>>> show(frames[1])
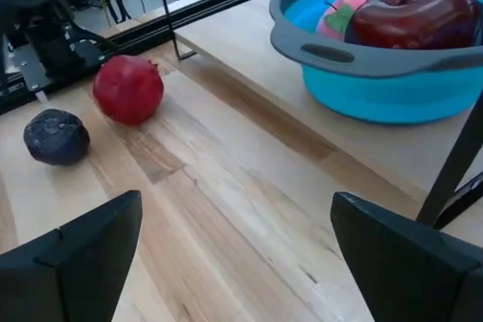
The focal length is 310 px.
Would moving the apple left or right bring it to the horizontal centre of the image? left
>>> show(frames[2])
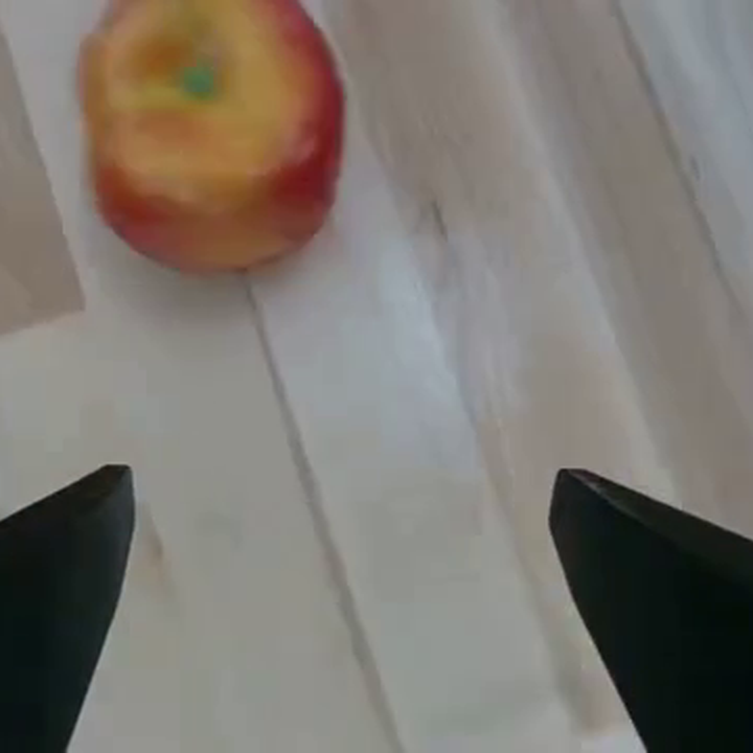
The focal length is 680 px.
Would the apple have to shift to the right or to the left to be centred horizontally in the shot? right
